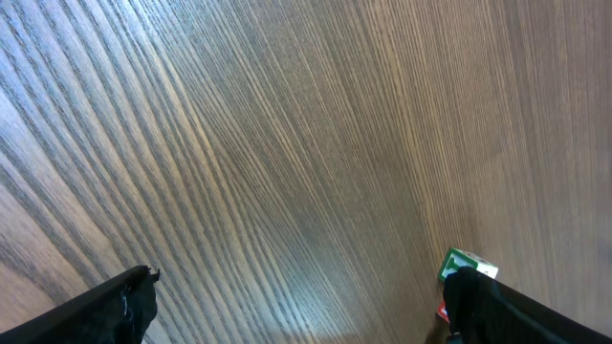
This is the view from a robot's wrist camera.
The left/right gap between the gripper fingers and the green-and-white cube measures 13.3 cm to the right.
The green-and-white cube is at a depth of 26.6 cm.
